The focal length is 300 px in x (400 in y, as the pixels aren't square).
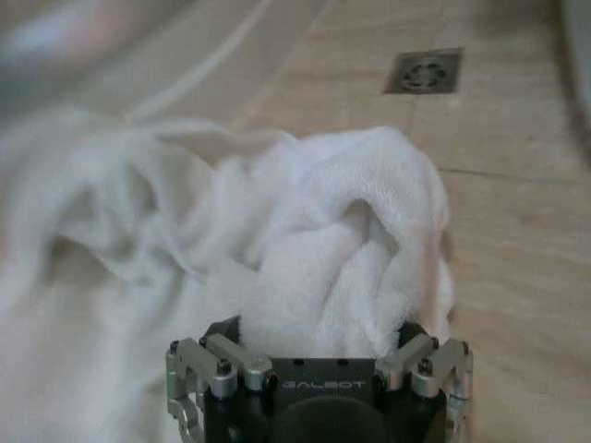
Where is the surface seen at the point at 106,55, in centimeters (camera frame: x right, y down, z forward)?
(-26.0, -17.2, 40.2)

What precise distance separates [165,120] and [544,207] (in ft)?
1.581

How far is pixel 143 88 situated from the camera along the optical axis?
1.411ft

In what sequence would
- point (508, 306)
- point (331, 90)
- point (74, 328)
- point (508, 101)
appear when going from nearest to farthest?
point (508, 306), point (74, 328), point (508, 101), point (331, 90)

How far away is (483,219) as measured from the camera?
29.6 cm

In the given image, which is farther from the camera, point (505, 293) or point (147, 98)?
point (147, 98)

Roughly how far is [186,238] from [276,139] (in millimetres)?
154

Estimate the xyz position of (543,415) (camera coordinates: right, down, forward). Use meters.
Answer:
(0.162, 0.095, 0.196)

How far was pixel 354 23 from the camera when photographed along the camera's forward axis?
63.2 cm

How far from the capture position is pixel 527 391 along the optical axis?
0.681ft

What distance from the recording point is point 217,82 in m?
0.495

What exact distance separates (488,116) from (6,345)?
0.569 meters

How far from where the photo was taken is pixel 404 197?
21.4 centimetres

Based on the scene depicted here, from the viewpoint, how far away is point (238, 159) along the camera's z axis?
0.330m

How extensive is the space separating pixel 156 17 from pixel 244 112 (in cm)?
17.1

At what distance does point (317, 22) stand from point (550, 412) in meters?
0.673

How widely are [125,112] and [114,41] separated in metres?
0.070

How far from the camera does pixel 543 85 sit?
373mm

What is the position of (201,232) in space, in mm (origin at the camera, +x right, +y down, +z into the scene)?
(-96, 5, 296)

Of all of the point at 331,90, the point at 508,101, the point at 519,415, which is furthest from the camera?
the point at 331,90

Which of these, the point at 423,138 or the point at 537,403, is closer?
the point at 537,403

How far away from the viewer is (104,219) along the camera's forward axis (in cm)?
30.9

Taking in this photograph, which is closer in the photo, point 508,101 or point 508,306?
point 508,306
